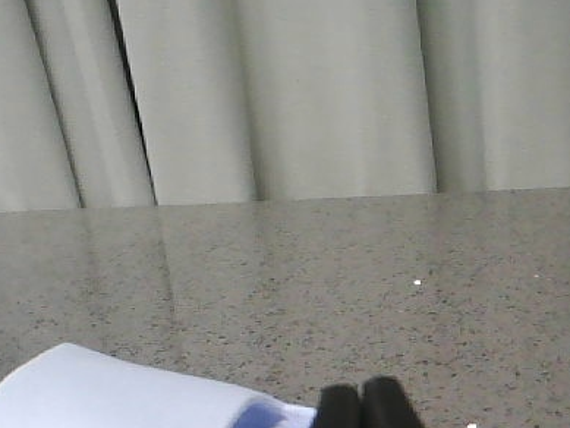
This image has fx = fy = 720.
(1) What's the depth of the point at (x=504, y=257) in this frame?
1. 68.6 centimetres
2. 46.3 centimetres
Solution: 2.
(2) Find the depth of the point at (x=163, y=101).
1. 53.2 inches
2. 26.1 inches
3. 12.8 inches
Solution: 2.
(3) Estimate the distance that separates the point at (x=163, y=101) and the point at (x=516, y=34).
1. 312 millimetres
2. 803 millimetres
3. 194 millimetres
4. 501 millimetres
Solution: 1.
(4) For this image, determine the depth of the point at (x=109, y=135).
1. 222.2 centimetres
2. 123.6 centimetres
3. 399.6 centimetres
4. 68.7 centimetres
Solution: 4.
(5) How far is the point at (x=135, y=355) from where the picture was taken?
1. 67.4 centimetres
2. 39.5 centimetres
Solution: 2.
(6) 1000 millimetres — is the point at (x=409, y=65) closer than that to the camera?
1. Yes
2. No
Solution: 1.
